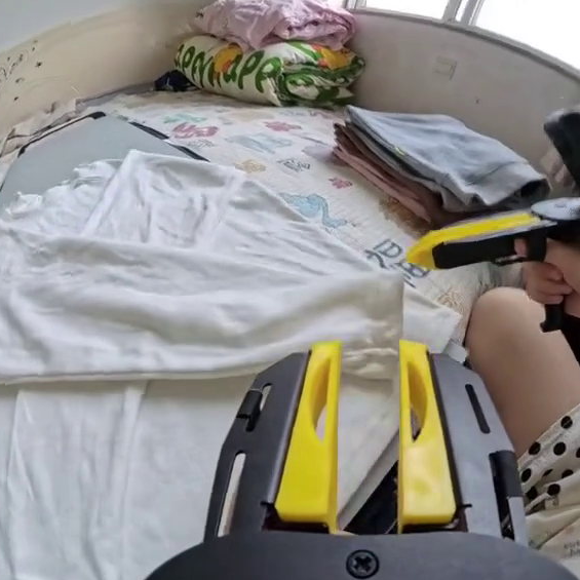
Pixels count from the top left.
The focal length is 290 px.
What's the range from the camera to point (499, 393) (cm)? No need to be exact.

45 centimetres

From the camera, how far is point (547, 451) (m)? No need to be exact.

0.31 metres

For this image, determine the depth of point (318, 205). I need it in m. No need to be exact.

0.81 metres

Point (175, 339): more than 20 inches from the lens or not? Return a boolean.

false

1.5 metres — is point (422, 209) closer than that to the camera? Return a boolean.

true

